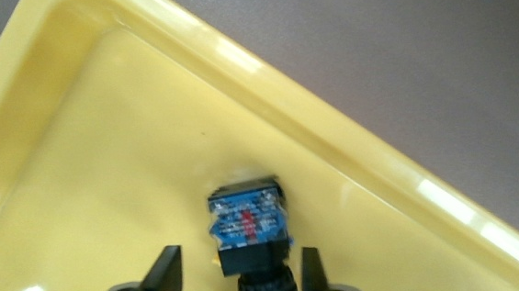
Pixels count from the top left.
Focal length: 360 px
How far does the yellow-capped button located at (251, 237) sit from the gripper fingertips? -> The yellow-capped button located at (251, 237) is 14 mm away.
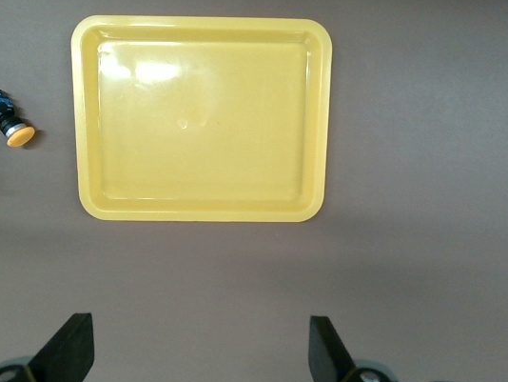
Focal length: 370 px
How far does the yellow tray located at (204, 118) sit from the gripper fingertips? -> The yellow tray located at (204, 118) is 382 mm away.
